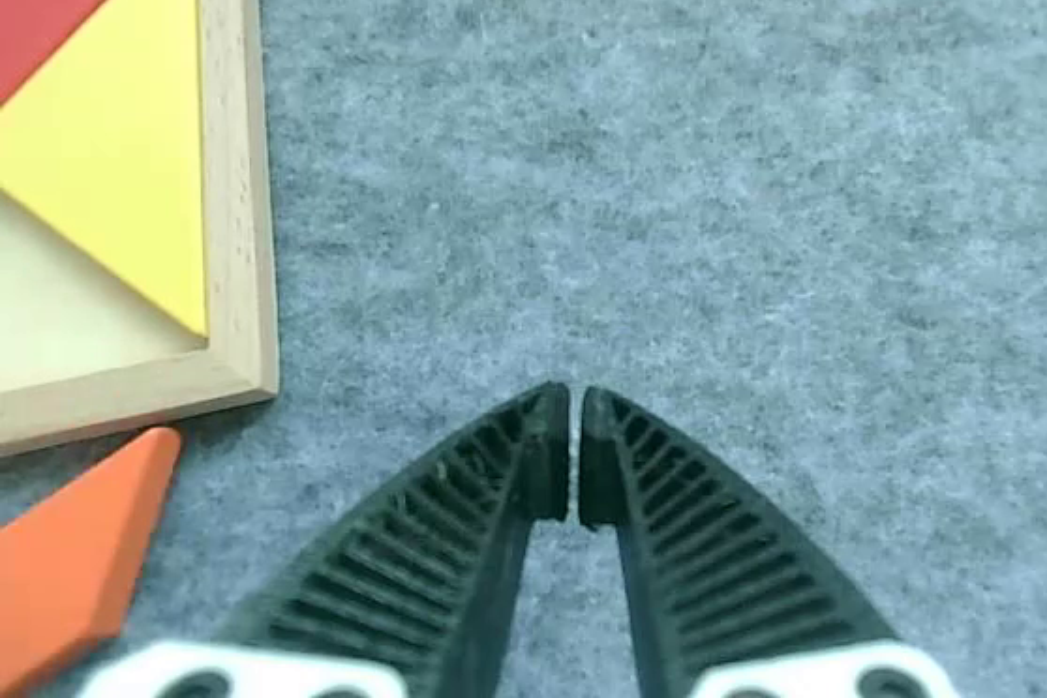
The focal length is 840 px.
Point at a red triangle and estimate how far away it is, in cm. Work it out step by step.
Location: (72, 556)
Endpoints: (46, 500), (123, 615)
Span in the image = √((123 - 46)² + (615 - 500)²) = 138 px
Real span ≈ 2.4 cm
Depth = focal length · real span / span in the image = 840 · 2.4 / 138 = 14.6 cm
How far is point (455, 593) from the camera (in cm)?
8.7
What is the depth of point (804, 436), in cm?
15.1
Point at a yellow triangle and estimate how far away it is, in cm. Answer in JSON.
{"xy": [102, 126], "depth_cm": 17.0}
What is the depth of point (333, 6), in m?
0.189
